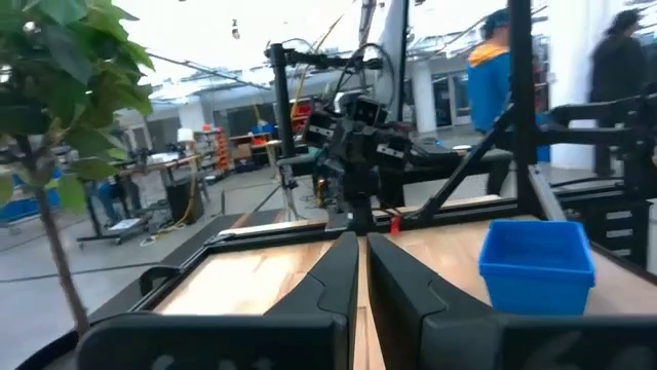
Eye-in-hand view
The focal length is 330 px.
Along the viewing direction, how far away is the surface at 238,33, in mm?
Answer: 4720
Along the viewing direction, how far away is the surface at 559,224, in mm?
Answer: 463
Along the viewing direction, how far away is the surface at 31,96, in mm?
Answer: 225
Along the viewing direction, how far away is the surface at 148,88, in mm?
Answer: 286
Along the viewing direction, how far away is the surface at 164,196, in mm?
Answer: 5007
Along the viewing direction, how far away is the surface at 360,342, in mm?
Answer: 391
